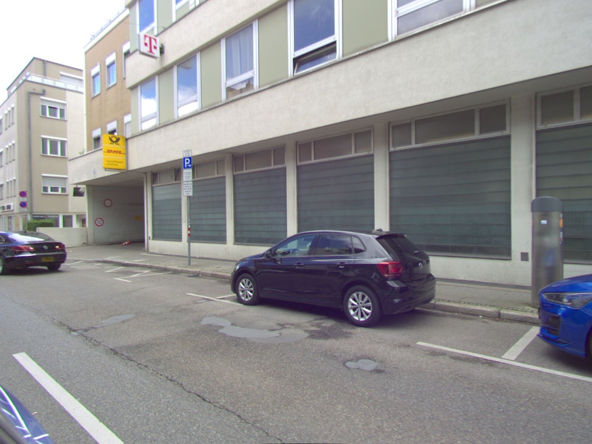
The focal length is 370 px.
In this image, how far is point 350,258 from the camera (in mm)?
5602

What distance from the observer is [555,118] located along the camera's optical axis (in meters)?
7.29

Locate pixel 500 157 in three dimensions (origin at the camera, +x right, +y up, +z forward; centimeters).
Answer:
(448, 137, 800)

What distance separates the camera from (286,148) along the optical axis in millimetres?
12291

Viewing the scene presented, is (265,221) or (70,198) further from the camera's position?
(70,198)

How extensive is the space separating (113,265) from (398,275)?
45.9 feet

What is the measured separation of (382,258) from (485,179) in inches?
170

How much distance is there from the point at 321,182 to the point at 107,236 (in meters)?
20.4

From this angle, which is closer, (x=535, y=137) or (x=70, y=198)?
(x=535, y=137)

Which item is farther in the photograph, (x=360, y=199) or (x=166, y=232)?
(x=166, y=232)

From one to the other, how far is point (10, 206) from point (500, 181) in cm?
3499

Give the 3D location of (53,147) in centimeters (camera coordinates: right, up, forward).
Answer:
(-2101, 630, 3241)

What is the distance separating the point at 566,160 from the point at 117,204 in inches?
1048

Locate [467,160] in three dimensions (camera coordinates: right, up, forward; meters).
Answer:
(3.96, 1.38, 8.46)

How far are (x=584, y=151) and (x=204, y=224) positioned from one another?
1298cm

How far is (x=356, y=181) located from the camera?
10.5 metres

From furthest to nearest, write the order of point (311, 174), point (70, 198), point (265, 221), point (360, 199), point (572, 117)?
1. point (70, 198)
2. point (265, 221)
3. point (311, 174)
4. point (360, 199)
5. point (572, 117)

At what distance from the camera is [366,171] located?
10.2 metres

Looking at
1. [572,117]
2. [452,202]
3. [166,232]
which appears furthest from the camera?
[166,232]

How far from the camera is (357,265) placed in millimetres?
5482

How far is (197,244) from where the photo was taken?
1614 centimetres

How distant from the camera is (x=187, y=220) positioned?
1669 cm

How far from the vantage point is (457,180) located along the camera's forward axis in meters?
8.61
